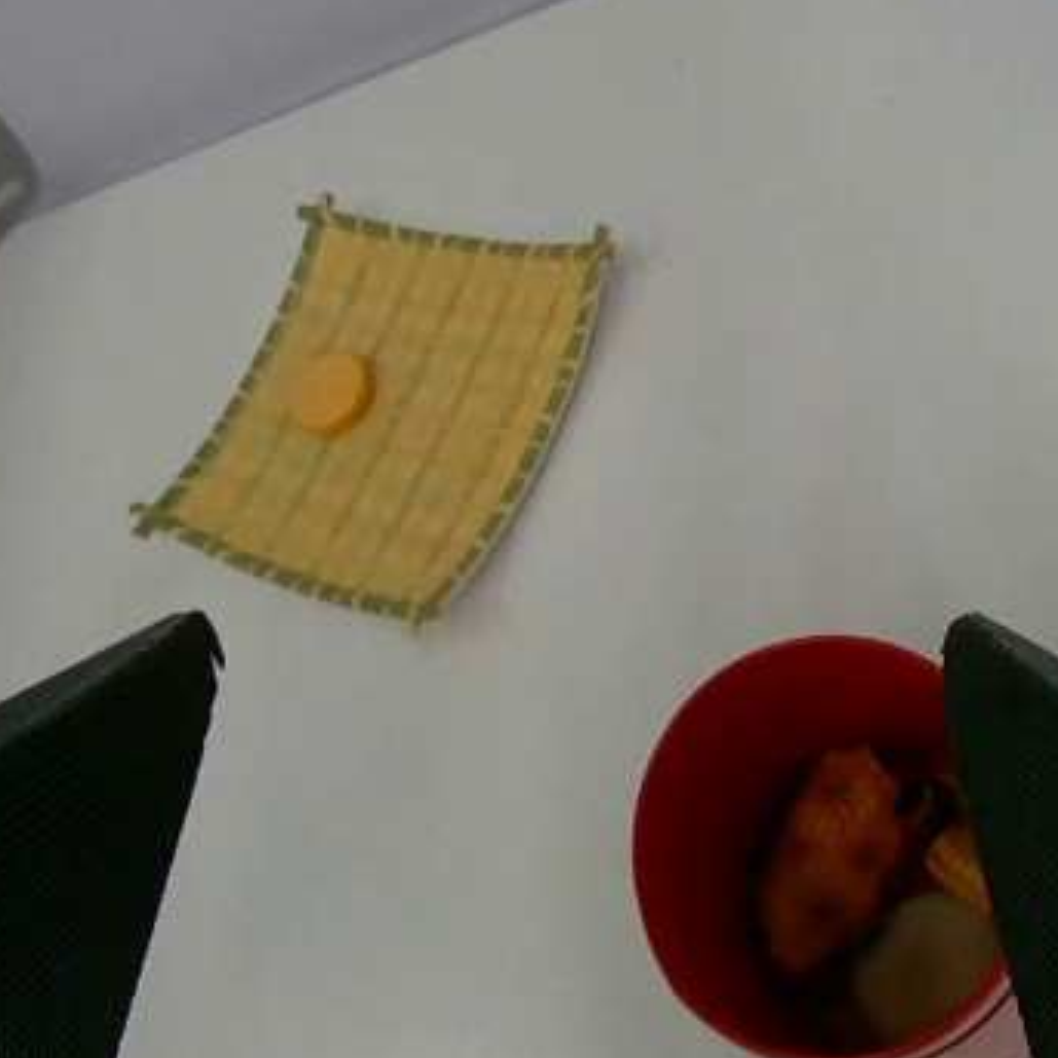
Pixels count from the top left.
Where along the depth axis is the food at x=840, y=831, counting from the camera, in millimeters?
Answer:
392
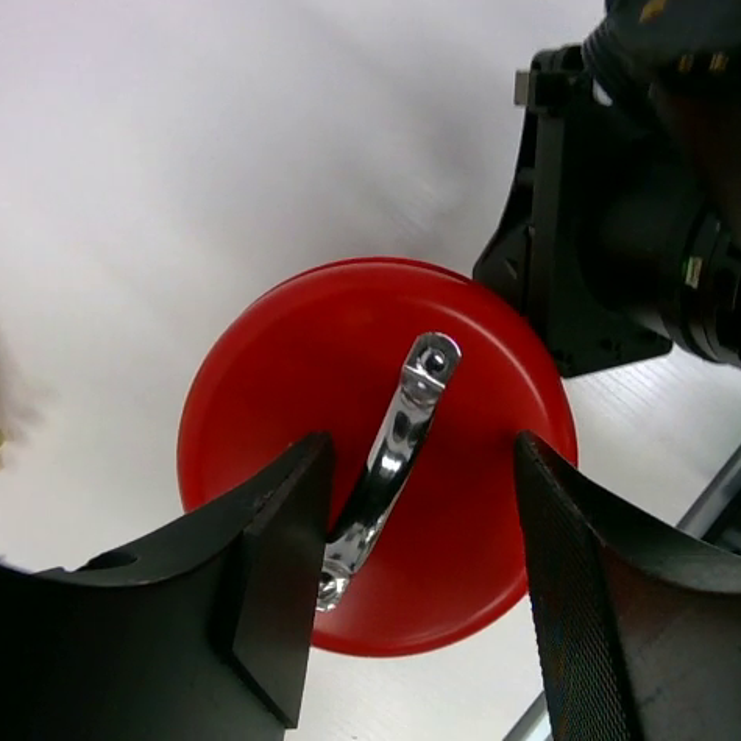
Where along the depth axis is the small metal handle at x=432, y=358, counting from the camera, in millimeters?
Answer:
147
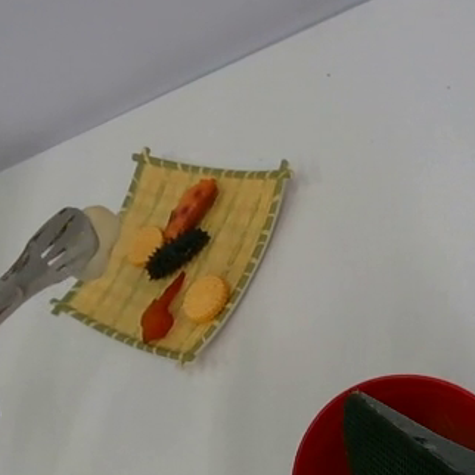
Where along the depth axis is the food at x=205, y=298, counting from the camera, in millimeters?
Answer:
536
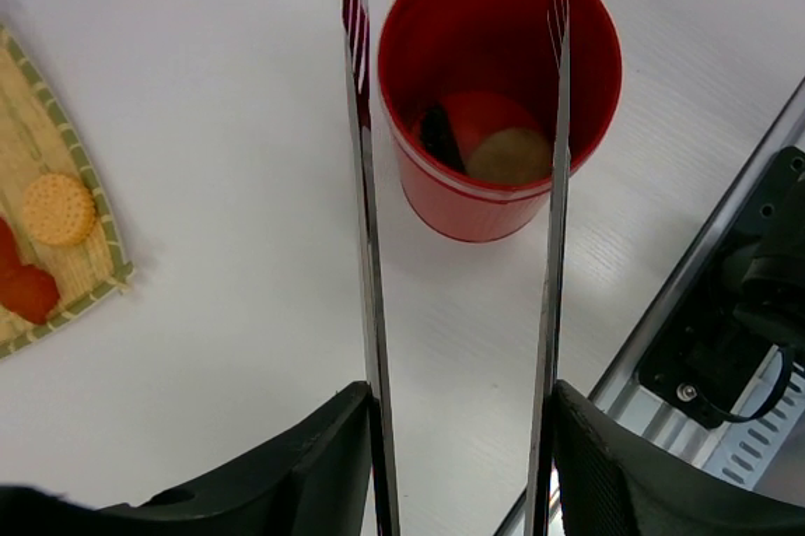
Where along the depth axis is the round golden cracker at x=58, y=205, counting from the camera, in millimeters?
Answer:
352
